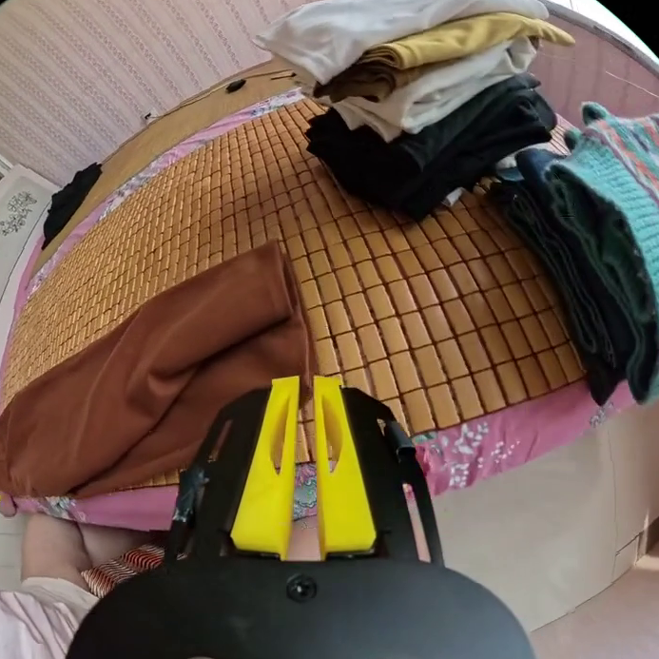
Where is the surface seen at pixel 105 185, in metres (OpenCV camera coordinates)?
(-0.942, -0.688, 0.838)

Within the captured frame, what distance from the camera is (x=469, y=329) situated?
0.241 meters

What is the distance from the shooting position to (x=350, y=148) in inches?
11.83

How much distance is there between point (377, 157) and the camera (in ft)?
0.908

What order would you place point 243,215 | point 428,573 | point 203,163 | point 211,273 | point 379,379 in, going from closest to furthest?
point 428,573 → point 379,379 → point 211,273 → point 243,215 → point 203,163

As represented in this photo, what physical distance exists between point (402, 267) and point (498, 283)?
104mm

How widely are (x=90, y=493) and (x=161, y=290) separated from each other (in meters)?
0.342

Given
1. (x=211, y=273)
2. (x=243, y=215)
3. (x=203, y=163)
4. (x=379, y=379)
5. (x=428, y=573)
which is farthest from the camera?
(x=203, y=163)

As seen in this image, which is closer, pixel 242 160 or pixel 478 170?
pixel 478 170

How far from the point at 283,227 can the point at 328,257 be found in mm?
89

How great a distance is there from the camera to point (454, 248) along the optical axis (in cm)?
28.0

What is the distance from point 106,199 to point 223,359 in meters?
0.990

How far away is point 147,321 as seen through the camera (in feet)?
1.002

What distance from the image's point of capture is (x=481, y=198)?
0.989 feet

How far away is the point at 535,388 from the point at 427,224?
0.697 ft

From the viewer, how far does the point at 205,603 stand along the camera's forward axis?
29 mm

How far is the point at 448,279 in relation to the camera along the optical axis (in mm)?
267

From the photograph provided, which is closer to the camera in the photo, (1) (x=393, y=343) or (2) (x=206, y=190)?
(1) (x=393, y=343)

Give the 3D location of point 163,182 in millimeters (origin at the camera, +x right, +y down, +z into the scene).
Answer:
(-416, -407, 570)

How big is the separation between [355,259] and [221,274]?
15.9cm

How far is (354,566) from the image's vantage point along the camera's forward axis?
0.132 ft

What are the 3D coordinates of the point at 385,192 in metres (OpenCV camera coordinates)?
(0.063, -0.153, 0.280)
